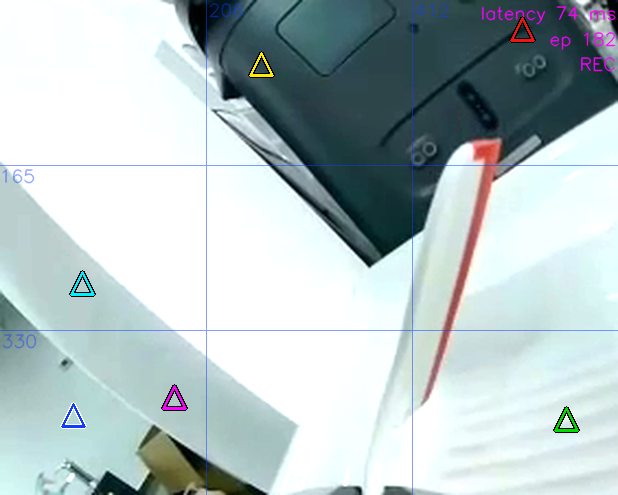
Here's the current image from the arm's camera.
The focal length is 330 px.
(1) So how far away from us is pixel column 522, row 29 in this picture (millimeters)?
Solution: 431
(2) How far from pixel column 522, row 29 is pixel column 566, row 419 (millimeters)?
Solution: 578
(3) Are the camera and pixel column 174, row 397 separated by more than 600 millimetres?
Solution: No.
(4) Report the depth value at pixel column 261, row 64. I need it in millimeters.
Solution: 551
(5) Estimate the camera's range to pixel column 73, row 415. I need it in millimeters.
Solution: 2815
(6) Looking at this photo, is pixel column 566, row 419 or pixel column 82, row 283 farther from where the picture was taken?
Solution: pixel column 82, row 283
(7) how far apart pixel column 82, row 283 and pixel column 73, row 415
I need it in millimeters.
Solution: 3776
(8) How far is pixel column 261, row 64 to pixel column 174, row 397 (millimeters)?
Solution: 519
